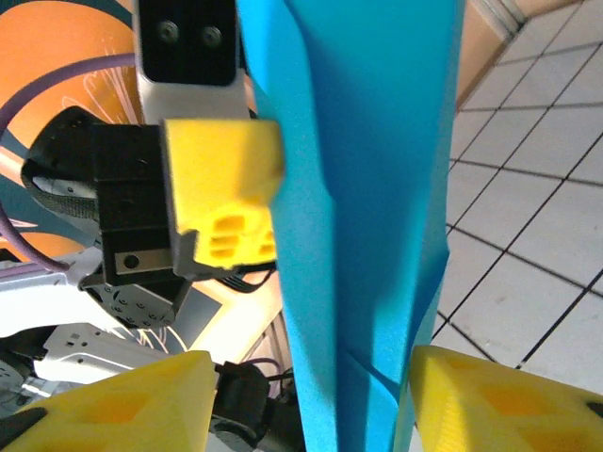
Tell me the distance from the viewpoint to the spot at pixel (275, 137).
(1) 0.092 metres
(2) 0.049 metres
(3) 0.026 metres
(1)

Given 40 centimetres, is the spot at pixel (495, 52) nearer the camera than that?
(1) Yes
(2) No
(2)

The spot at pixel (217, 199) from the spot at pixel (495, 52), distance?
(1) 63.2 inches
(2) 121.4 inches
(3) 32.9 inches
(3)

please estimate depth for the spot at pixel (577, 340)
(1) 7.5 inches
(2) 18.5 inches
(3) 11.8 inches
(3)

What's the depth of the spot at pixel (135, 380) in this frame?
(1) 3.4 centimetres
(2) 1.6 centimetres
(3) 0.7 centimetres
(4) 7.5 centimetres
(4)

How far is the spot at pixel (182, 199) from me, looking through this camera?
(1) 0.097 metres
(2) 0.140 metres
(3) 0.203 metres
(1)

